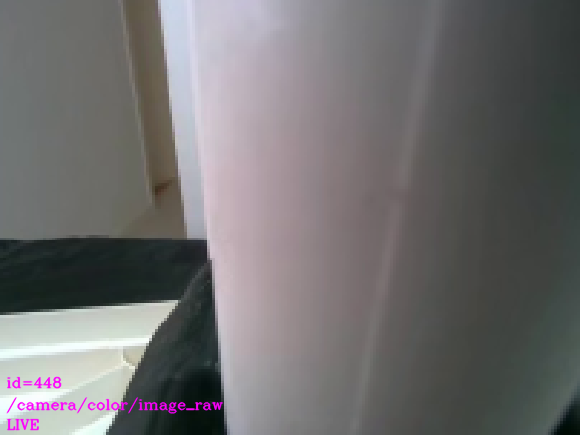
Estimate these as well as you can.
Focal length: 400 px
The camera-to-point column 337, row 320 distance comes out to 0.06 meters.
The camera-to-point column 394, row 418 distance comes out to 0.07 meters.
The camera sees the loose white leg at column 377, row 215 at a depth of 0.05 meters.
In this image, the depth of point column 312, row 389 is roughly 0.07 meters.
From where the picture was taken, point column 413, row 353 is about 0.06 meters away.
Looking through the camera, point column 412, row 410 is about 0.07 meters away.
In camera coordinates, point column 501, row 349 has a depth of 0.06 meters.
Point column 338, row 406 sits 0.07 meters from the camera.
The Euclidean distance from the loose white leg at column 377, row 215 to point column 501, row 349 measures 0.03 meters.
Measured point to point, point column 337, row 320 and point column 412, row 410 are 0.02 meters apart.
